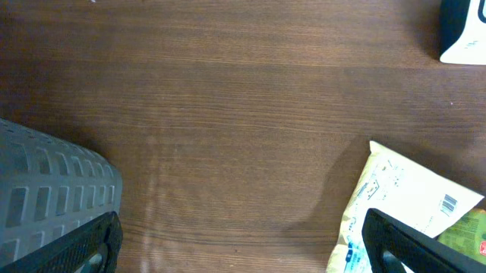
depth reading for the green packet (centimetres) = 28.7
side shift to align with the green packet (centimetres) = right by 25.9
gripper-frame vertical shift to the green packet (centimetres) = down by 16.0
